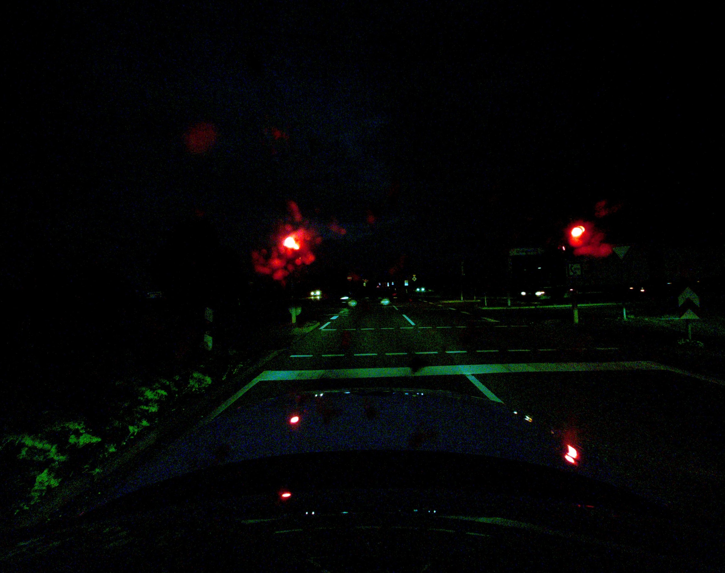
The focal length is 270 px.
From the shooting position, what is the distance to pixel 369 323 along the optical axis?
1149 centimetres

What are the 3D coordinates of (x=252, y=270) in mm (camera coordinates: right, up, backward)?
(-14849, 1798, -35129)

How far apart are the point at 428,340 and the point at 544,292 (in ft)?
63.1

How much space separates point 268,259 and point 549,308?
1226 inches

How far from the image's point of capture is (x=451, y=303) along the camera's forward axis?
73.3 ft

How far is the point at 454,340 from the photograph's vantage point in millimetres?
7451

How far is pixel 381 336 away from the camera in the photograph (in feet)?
27.2

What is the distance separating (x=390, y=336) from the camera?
819 cm

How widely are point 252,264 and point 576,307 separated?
33701mm

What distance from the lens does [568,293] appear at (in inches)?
869

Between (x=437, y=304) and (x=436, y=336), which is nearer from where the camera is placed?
(x=436, y=336)

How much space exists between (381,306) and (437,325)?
1103 cm

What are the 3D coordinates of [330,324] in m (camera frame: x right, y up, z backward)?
(-1.53, -1.61, -11.12)

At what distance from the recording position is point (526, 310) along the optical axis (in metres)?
15.3

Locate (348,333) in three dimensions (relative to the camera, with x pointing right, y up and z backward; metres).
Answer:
(-0.62, -1.59, -8.93)

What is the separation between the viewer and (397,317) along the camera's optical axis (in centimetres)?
1308

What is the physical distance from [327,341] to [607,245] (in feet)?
35.7

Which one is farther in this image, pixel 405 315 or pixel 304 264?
pixel 405 315

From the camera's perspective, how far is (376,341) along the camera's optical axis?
24.6 feet

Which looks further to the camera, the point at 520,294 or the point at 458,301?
the point at 520,294

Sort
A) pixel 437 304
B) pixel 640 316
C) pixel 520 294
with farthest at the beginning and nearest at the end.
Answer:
pixel 520 294 > pixel 437 304 > pixel 640 316

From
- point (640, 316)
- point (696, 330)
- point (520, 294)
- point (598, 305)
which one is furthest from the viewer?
point (520, 294)

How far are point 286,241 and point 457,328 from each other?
7145 mm
